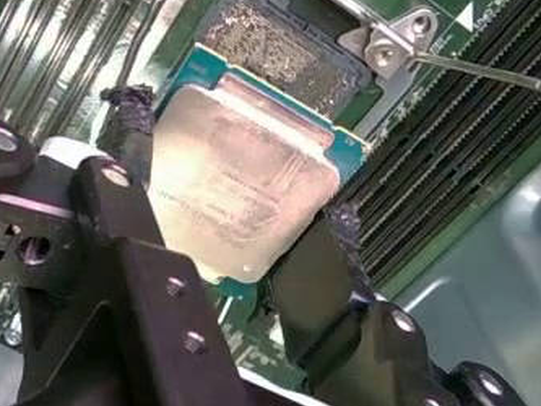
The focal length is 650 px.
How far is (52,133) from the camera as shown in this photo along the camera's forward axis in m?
0.204

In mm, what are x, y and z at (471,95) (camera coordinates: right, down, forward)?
(60, -32, 207)

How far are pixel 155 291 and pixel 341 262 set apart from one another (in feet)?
0.215

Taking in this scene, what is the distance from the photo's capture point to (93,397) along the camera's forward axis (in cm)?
6.9

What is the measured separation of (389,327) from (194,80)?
6.4cm

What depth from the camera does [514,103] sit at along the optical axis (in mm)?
207

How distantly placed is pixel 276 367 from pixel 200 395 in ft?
0.658

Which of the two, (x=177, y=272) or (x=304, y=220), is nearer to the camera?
(x=177, y=272)

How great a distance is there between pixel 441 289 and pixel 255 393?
160 mm

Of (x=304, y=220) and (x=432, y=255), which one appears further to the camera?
(x=432, y=255)

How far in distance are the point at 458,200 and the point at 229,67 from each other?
0.372 feet

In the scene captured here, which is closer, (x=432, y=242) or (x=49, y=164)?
(x=49, y=164)

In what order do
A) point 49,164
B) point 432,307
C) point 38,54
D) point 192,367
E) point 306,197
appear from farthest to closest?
point 432,307, point 38,54, point 306,197, point 49,164, point 192,367

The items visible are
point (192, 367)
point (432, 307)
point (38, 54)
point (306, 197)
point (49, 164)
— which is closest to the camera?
point (192, 367)

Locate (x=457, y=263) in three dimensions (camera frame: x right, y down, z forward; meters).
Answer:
(0.063, 0.021, 0.232)

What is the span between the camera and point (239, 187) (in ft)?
0.478

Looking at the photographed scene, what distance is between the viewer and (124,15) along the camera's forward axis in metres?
0.187

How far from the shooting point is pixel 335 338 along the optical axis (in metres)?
0.130

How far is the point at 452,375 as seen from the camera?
0.121 meters

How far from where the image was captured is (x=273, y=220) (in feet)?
0.495

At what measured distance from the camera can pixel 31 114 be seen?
199mm

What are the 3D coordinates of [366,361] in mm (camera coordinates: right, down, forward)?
(16, 27, 113)

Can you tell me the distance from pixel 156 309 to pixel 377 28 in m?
0.136
